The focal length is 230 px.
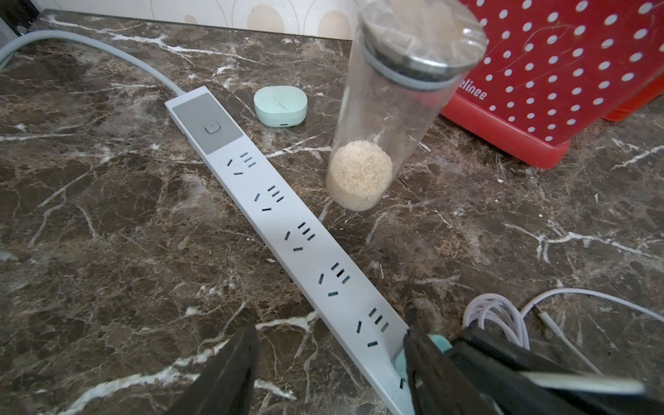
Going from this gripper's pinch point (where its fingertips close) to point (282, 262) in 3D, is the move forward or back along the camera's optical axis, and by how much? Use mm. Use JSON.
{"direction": "forward", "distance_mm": 87}

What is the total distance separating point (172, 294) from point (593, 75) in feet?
1.34

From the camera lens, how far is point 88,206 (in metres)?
0.21

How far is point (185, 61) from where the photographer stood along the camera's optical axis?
0.30 m

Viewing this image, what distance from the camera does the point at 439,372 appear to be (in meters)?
0.07

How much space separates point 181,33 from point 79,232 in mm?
274

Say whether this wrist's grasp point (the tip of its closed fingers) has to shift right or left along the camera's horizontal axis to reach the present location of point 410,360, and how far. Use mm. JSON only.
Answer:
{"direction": "right", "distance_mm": 31}

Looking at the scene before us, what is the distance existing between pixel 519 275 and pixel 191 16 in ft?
1.77

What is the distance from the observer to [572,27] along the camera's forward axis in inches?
7.81

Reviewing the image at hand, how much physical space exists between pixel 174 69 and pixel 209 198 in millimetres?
183

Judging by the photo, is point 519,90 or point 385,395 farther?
point 519,90

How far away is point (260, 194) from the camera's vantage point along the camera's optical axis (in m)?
0.20

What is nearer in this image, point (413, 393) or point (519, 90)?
point (413, 393)

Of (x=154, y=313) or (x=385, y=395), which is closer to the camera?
(x=385, y=395)

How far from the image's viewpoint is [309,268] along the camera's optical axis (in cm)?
18.1

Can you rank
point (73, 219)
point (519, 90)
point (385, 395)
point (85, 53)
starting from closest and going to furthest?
point (385, 395)
point (73, 219)
point (519, 90)
point (85, 53)

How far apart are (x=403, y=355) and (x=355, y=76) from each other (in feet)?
0.58

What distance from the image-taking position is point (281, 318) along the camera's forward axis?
0.19 metres

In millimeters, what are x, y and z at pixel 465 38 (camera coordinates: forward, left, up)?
(117, -69, 79)

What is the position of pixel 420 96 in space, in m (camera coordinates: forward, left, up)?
(0.122, -0.048, 0.055)

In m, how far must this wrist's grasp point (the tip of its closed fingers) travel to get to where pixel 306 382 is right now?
0.11

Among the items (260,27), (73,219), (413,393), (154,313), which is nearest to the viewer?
(413,393)

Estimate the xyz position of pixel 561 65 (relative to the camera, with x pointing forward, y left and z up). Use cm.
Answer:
(21.7, -21.8, 12.4)

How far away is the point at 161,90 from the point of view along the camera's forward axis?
0.27 meters

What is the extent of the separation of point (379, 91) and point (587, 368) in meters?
0.29

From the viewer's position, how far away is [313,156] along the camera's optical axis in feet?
0.86

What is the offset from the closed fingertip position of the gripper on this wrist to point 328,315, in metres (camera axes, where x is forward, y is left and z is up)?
(0.074, 0.001, -0.023)
